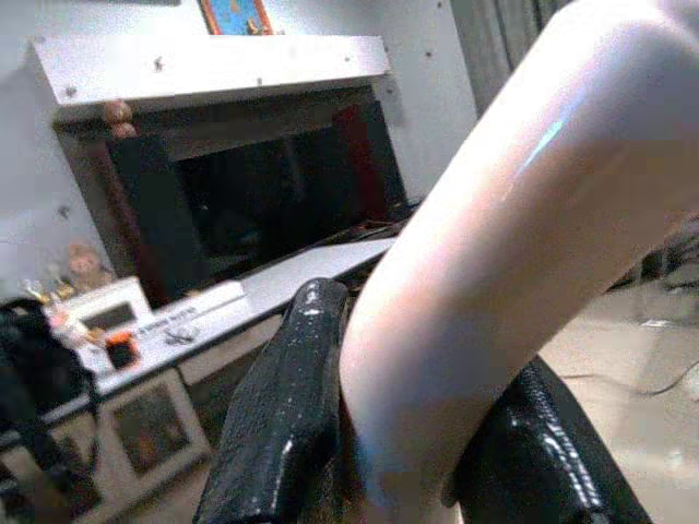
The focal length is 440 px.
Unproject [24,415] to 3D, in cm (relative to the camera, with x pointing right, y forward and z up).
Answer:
(-61.3, 83.2, -29.7)

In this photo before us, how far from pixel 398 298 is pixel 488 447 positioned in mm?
24

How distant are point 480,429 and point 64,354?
3.656 feet

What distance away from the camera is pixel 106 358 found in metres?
1.074

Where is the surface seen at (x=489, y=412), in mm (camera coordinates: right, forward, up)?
(20, 62, -22)

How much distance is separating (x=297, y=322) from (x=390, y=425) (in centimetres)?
2.1

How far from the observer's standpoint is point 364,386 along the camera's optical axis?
0.204 ft

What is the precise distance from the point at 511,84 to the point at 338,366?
0.047 metres

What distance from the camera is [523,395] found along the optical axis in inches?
2.39

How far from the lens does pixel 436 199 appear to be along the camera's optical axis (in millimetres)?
61

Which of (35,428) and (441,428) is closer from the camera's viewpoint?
(441,428)

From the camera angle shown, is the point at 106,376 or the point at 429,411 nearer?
the point at 429,411

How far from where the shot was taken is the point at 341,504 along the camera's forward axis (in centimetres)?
6.2

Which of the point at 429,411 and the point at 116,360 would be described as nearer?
the point at 429,411

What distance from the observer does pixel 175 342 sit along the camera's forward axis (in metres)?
1.166

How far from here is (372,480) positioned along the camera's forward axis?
0.064 meters

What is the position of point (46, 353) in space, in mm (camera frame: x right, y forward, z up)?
(-638, 926, -201)

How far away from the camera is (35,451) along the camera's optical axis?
82.6 cm

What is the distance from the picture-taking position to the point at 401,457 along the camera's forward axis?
62mm
